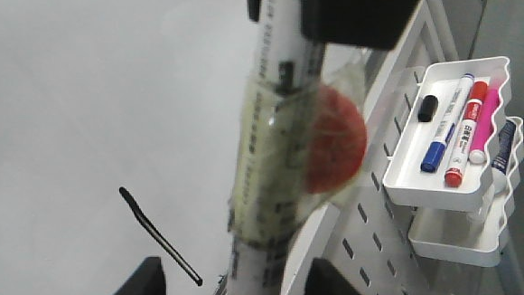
If air were blown at the marker @ (444, 132) from the photo's middle outward, which way would the marker @ (444, 132) be pushed, left or right?
right

Were the white tray @ (410, 186) exchanged with an item placed at the very middle of the picture, in which direction, left or right, would the item be carried?
right

After a vertical flip of this frame, where would the white tray @ (410, 186) appear: left or right?
right

